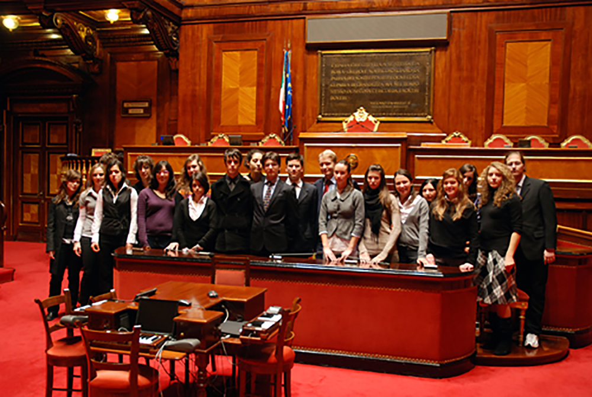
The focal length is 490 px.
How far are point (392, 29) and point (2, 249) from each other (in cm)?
659

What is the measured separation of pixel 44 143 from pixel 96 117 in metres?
1.29

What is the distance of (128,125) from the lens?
360 inches

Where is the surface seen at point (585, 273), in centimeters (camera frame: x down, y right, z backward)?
(67, 260, -436)

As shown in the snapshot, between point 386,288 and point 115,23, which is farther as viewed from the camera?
point 115,23

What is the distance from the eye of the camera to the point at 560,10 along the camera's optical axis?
7.31m

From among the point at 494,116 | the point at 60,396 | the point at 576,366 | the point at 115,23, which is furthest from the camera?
the point at 115,23

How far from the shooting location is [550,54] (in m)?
7.32

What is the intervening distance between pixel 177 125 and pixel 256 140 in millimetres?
1688

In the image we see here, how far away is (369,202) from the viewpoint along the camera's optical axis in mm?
4012

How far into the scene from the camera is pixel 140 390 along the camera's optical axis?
2.37 metres

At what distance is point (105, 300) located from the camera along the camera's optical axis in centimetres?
289

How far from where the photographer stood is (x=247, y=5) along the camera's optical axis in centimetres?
829

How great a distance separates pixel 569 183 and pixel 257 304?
474 cm

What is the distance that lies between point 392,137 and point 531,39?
3.12m

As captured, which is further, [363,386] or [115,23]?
[115,23]

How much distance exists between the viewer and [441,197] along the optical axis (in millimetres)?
3896

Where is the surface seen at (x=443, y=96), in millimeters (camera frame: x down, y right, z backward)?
(-1612, 2322, -7660)

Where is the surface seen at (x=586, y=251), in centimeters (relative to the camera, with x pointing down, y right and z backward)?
(48, 262, -436)

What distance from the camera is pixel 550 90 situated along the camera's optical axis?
7340 mm

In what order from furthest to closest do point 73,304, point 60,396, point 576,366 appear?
point 73,304
point 576,366
point 60,396

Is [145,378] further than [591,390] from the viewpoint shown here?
No

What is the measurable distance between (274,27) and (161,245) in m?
4.99
